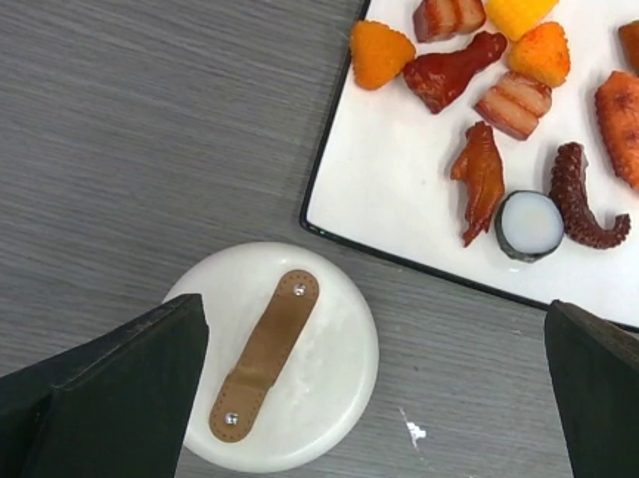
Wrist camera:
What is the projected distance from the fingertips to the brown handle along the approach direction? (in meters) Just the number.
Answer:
0.036
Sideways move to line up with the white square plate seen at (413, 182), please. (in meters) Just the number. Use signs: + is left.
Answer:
-0.017
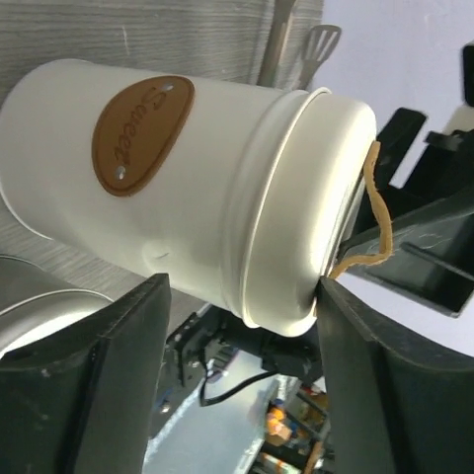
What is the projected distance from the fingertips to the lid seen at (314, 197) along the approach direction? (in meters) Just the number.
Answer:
0.005
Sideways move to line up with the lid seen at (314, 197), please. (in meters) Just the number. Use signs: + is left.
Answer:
-0.024
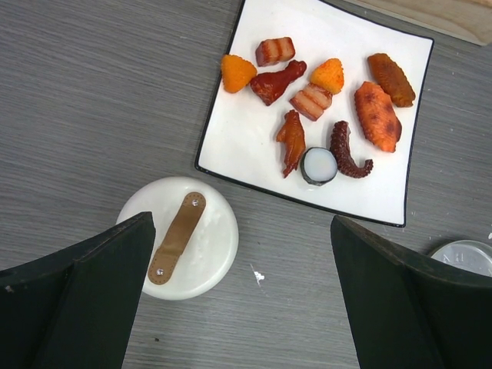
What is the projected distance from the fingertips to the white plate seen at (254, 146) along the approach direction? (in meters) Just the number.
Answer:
0.129
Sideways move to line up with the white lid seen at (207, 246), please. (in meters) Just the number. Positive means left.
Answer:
0.031
